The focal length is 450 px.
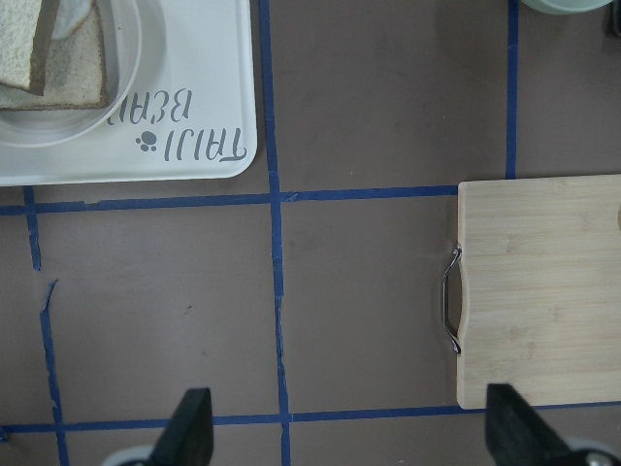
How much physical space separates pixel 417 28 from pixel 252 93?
6.69 inches

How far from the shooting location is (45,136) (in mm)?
439

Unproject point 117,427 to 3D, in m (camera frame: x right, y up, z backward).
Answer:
(-0.216, -0.215, -0.486)

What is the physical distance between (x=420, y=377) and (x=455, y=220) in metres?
0.173

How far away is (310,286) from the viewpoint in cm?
46.7

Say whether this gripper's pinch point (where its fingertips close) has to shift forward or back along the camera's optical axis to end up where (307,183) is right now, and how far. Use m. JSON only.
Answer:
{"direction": "forward", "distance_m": 0.291}

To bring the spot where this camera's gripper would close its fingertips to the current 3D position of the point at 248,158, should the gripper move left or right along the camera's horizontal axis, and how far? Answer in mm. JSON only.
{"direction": "left", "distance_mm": 77}

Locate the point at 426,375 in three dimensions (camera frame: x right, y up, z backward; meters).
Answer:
(0.119, -0.157, -0.483)

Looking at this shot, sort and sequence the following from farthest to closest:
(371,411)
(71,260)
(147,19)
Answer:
1. (371,411)
2. (71,260)
3. (147,19)

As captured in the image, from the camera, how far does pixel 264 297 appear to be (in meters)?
0.468

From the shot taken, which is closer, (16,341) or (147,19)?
(147,19)

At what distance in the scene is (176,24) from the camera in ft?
1.394

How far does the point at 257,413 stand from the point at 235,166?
0.266 m

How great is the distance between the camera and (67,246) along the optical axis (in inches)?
17.91

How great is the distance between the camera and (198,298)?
467 mm

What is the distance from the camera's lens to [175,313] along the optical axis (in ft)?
1.536

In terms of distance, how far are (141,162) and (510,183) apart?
365mm

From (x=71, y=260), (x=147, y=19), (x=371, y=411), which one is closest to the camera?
(x=147, y=19)

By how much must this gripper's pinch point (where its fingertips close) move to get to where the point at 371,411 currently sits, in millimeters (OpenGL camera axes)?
(49, -138, -330)

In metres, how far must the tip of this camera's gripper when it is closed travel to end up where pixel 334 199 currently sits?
0.308

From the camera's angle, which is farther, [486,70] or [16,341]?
[16,341]

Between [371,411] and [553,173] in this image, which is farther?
[371,411]

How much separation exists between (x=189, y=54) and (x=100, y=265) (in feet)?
0.751

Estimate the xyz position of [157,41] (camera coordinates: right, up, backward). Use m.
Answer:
(-0.151, 0.180, -0.427)

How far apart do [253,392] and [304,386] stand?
55 mm

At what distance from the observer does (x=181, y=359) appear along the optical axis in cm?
47.6

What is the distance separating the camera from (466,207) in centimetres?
44.1
